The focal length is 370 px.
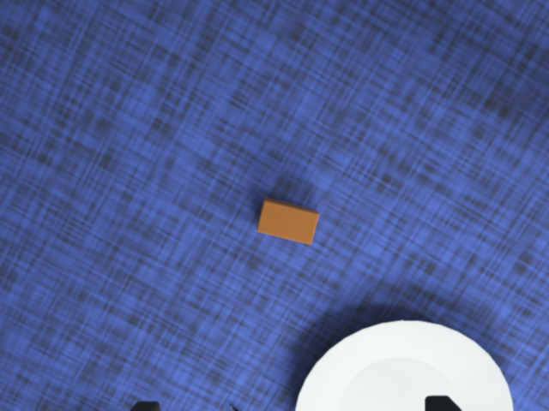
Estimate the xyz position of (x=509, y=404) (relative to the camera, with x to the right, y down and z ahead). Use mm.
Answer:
(242, 205, 386)

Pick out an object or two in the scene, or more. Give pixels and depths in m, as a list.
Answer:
- block (287, 220): 0.356 m

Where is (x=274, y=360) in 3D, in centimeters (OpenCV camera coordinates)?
(0.0, 16.7, 40.4)

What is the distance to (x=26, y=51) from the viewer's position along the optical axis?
0.367 meters

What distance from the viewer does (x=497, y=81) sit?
368 millimetres

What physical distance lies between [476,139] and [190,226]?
0.991 ft

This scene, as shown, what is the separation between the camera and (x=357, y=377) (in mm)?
402

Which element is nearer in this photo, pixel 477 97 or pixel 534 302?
pixel 477 97

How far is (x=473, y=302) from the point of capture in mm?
395

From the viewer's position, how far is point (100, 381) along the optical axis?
408mm

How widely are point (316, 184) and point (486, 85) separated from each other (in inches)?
7.60

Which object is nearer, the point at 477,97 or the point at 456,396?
the point at 477,97

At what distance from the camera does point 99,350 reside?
0.404 metres

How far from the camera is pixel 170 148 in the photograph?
0.377m

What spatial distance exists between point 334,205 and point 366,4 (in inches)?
7.75

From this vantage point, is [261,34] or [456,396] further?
[456,396]

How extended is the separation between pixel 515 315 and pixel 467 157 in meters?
0.177

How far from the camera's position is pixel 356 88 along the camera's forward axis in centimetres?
36.9
